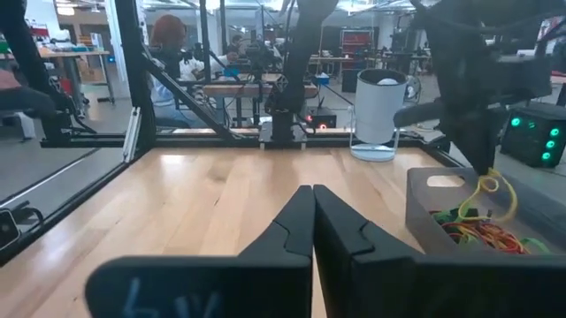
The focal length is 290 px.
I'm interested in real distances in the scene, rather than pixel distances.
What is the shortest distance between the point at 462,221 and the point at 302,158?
38.1cm

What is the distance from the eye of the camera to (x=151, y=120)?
0.744 meters

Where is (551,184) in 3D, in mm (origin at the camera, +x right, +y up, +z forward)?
(2250, -220, 2371)

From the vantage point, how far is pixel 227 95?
6.289ft

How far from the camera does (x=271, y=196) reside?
515 millimetres

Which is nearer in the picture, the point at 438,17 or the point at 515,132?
the point at 438,17

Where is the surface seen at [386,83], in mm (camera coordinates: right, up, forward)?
(227, 160, 616)

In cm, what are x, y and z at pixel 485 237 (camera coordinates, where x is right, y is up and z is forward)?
(25.0, -9.7, 34.9)

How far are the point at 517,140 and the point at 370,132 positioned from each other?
3.160 meters

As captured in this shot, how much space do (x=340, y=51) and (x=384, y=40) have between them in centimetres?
53.0

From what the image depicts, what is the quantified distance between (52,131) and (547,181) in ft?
10.930

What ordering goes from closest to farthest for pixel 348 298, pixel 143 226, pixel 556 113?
pixel 348 298 → pixel 143 226 → pixel 556 113

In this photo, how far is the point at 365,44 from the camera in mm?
3537

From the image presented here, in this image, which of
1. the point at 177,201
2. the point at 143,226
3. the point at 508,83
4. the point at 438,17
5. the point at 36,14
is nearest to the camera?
the point at 508,83

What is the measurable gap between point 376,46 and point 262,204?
358.1 centimetres

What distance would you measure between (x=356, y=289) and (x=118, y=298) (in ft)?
0.149

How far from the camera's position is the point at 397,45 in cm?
343.9

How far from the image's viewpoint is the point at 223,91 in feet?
6.186

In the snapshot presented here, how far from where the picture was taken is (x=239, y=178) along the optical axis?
22.97 inches

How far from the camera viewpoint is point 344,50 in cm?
356.2

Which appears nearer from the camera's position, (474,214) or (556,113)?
(474,214)

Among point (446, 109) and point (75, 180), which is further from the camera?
point (75, 180)

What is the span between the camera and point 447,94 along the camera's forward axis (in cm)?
33.5
